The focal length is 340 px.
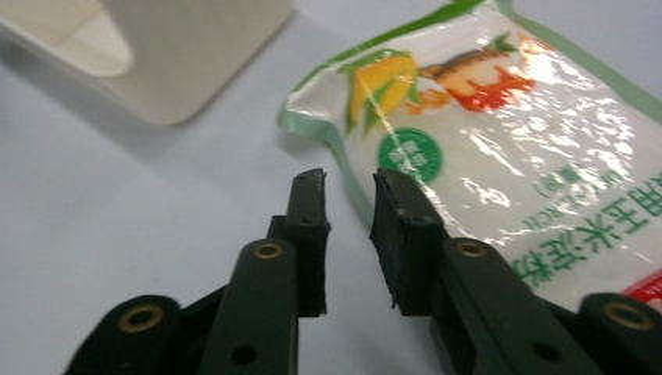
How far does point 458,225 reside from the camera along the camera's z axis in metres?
0.118

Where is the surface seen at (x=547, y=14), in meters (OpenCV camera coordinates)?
(0.130, -0.104, 0.201)

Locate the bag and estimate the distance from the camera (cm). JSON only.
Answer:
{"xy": [500, 141], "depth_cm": 13.1}

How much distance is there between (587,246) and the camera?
0.110 metres

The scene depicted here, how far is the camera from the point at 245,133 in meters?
0.193

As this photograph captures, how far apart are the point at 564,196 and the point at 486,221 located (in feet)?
0.094

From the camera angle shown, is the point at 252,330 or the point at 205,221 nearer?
the point at 252,330

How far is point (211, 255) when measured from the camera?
158 mm

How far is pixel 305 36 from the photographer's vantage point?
22.6 centimetres

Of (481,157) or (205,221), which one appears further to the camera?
(205,221)

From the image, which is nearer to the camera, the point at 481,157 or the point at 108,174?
the point at 481,157

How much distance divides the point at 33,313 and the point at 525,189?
21.9cm

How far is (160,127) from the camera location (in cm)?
20.6

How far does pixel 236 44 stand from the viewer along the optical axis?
19.8cm

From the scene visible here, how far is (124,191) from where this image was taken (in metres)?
0.186

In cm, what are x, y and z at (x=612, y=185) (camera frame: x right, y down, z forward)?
(9.8, -0.1, 11.7)

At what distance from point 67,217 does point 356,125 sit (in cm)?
16.4

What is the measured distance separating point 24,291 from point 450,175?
0.673ft
